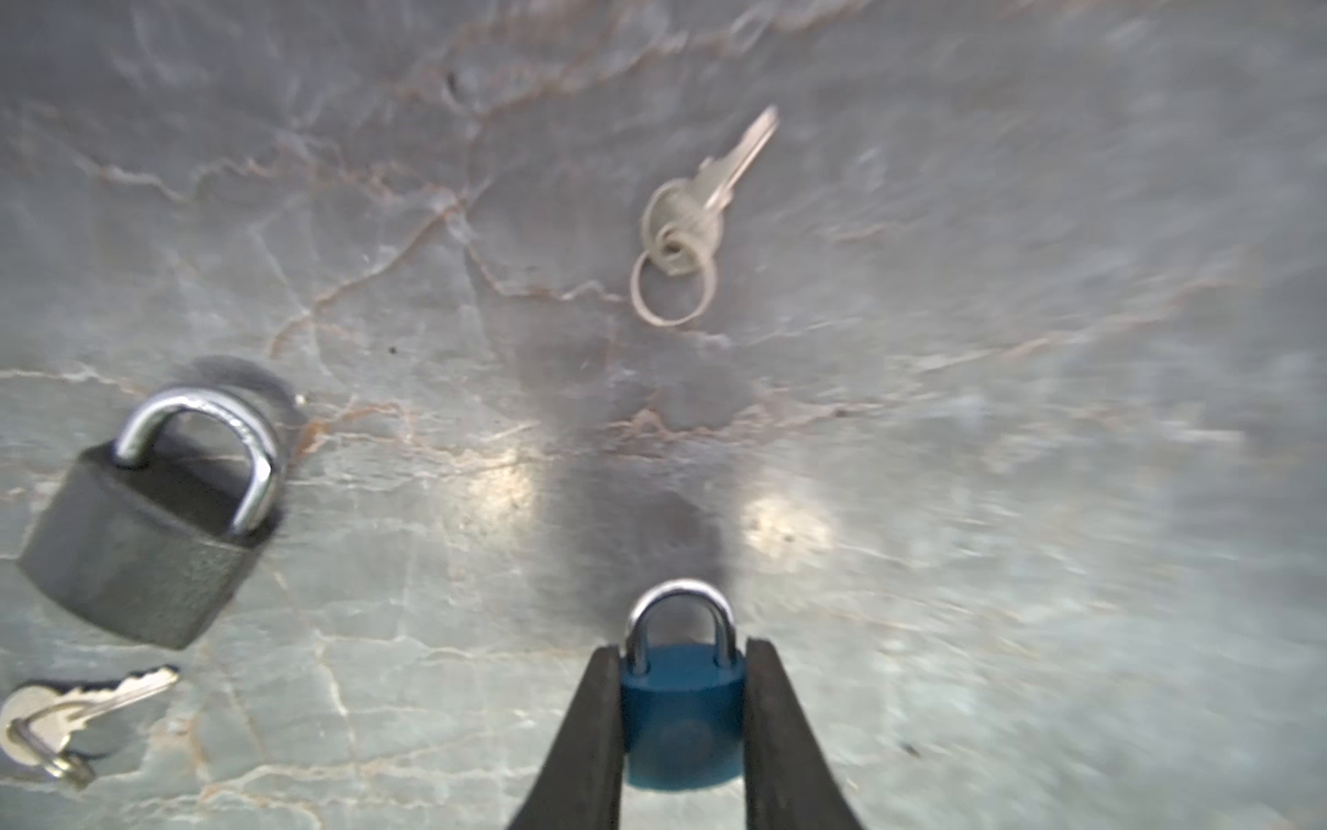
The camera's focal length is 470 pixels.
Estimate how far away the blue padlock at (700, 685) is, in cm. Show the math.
Real span ≈ 2.1 cm
Edge pixels: (621, 685), (744, 685)
Span in the image = 744 - 621 = 123 px
Distance = focal length × real span / span in the image = 470 × 2.1 / 123 = 8.0 cm
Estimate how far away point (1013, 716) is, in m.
0.128
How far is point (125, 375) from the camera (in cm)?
9.1
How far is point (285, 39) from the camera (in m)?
0.079
